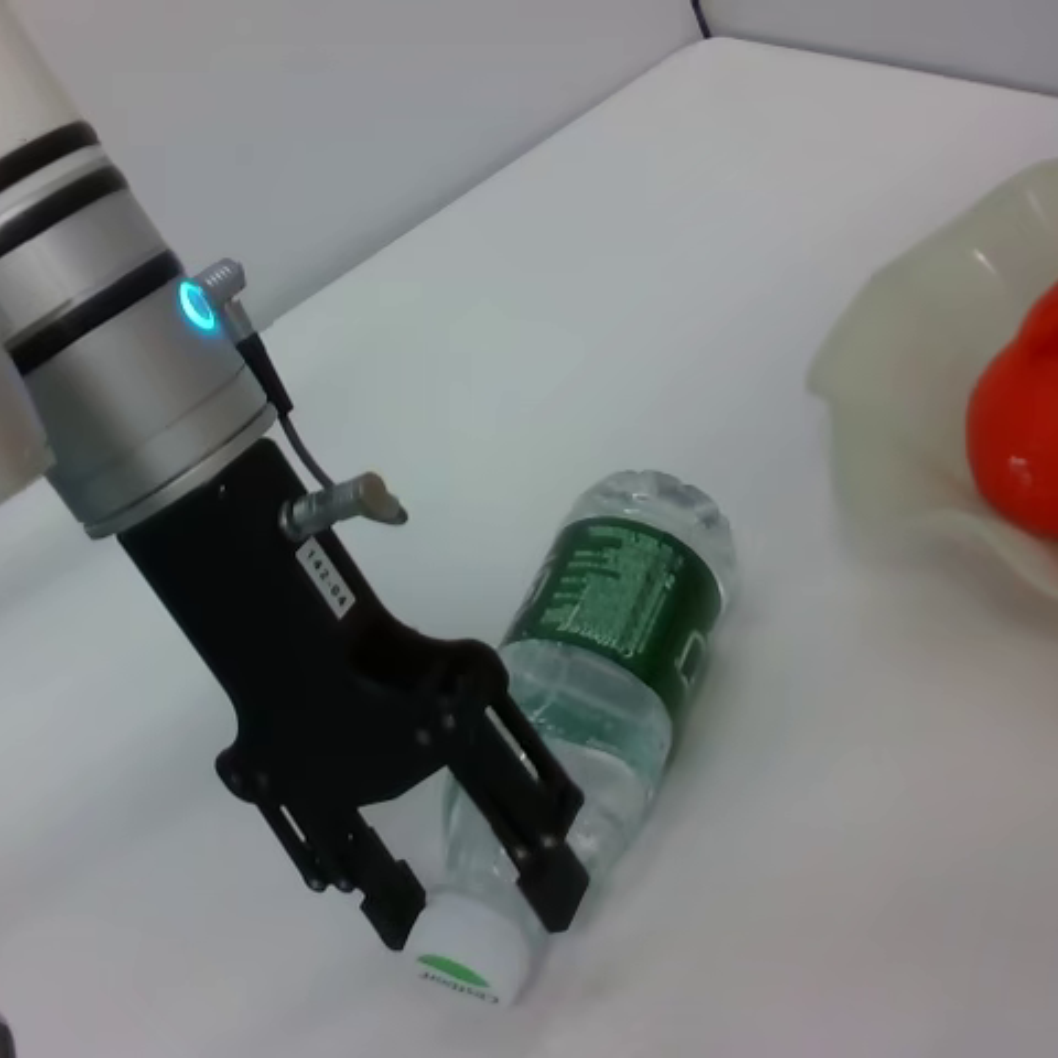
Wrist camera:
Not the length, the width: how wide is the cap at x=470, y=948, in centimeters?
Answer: 3.2 cm.
